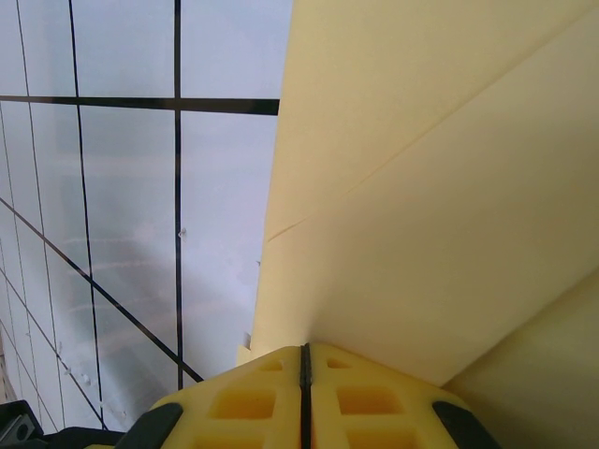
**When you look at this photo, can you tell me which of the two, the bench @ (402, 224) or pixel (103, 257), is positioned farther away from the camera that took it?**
pixel (103, 257)

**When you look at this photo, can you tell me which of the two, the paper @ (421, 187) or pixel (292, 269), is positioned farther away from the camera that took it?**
pixel (292, 269)

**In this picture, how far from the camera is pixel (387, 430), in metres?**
approximately 0.056 metres

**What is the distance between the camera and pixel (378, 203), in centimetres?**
approximately 7.5 centimetres

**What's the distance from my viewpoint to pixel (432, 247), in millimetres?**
approximately 69 millimetres

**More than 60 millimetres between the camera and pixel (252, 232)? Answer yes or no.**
yes

